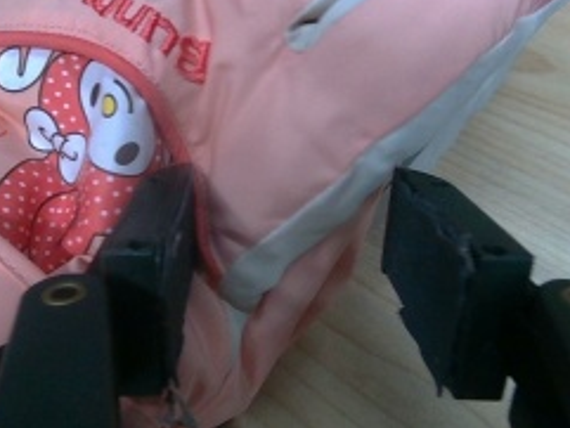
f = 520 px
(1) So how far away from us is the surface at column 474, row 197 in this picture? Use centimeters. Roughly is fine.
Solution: approx. 16 cm
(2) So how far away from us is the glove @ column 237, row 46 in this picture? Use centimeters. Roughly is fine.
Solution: approx. 8 cm
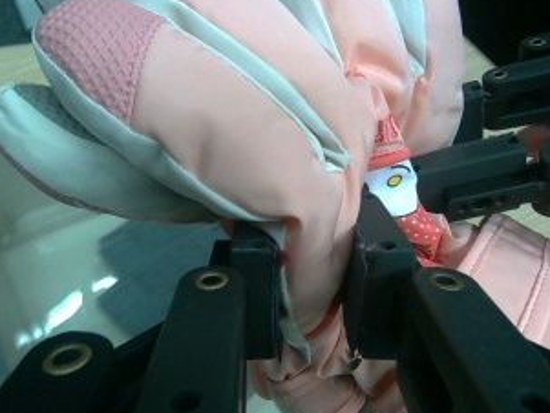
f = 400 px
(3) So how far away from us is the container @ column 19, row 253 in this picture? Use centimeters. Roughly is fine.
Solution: approx. 28 cm
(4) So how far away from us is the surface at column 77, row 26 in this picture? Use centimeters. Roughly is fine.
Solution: approx. 7 cm
